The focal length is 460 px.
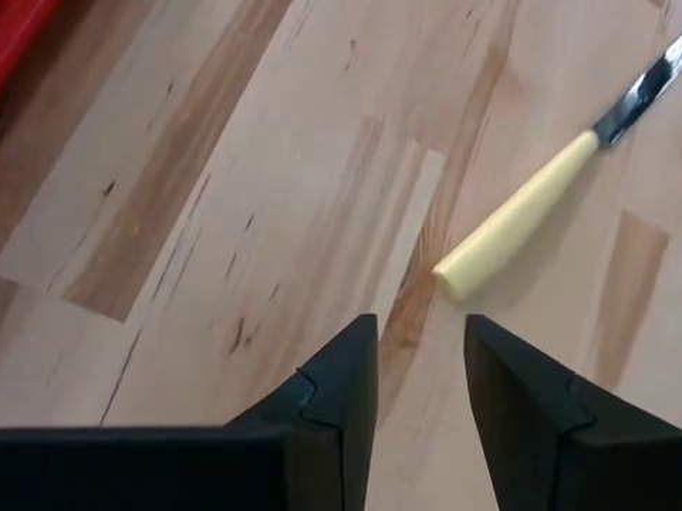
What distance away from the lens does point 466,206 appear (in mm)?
197

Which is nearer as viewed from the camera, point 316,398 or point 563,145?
point 316,398

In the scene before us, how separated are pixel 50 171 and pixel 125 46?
2.14 inches

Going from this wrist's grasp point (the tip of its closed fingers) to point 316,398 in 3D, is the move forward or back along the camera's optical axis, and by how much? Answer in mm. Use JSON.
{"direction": "back", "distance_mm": 41}

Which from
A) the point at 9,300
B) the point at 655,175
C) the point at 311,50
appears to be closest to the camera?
the point at 9,300

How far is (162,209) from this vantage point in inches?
6.80

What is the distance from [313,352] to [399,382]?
36 millimetres

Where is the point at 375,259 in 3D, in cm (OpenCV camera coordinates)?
(1.4, 0.1, 18.5)

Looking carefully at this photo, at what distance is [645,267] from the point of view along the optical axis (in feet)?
0.690

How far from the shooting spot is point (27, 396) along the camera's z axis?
15.5 cm

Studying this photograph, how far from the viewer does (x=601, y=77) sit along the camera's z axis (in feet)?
0.735

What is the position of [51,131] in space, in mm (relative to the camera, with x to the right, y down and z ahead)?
(-100, -43, 170)

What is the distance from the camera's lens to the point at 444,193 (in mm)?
196

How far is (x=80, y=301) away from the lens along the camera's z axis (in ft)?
0.533

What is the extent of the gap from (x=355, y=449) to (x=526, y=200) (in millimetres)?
153

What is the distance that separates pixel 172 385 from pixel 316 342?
51 mm

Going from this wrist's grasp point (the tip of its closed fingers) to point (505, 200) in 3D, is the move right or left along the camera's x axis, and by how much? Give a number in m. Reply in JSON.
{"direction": "right", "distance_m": 0.053}

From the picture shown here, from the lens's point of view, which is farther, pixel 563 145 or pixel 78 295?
pixel 563 145

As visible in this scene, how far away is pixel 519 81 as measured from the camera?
0.700 ft

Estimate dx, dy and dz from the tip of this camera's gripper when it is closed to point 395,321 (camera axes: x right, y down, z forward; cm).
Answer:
(0.1, 0.6, 7.5)

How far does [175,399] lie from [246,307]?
0.128ft

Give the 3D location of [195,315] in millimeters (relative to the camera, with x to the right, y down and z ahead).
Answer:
(-51, 22, 169)

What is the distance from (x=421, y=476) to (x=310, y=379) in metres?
0.126

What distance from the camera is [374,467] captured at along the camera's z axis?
171 mm

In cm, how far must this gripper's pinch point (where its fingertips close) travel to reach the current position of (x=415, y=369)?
7.8

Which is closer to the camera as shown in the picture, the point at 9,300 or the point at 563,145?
the point at 9,300

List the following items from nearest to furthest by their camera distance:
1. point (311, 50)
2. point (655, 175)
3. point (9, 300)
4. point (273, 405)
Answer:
point (273, 405) → point (9, 300) → point (311, 50) → point (655, 175)
